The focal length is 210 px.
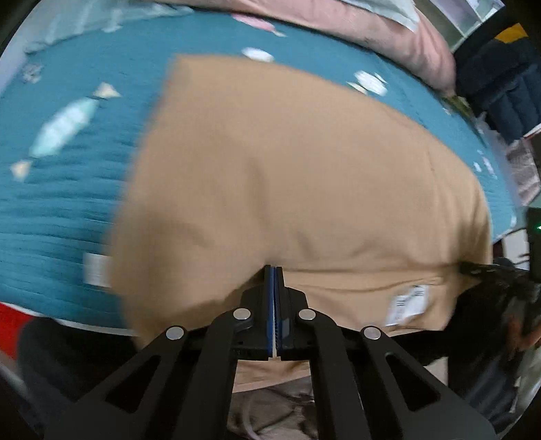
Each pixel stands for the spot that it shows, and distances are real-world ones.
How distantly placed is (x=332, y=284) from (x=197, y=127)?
0.139 m

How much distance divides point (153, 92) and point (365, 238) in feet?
0.946

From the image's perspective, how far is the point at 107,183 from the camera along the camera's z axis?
0.164 m

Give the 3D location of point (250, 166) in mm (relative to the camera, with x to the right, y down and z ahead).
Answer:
(-12, -31, 122)

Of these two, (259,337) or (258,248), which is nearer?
(259,337)

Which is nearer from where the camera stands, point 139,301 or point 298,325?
point 298,325

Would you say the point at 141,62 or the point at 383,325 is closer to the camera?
the point at 383,325

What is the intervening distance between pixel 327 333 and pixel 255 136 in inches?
4.42

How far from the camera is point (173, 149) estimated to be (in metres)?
0.117

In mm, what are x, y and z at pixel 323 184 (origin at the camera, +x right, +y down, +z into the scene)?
(34, -23, 134)

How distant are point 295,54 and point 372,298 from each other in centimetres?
40.2

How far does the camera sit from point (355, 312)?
0.452 ft

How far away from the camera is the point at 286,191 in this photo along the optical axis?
127 mm

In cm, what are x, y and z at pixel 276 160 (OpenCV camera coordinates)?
(0.4, -3.6, 12.6)

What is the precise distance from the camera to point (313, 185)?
132 mm

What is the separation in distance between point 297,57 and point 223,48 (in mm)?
135

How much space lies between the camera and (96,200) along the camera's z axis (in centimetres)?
15.6

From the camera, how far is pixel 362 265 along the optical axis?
15.0 centimetres

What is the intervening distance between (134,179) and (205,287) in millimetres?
81

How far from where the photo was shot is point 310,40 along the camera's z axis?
33.8cm

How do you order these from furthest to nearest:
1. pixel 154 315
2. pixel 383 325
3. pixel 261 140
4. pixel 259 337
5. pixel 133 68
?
pixel 133 68 → pixel 383 325 → pixel 261 140 → pixel 154 315 → pixel 259 337

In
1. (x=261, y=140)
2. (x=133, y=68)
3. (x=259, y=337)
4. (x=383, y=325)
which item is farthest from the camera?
(x=133, y=68)

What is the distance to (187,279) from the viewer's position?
107 mm
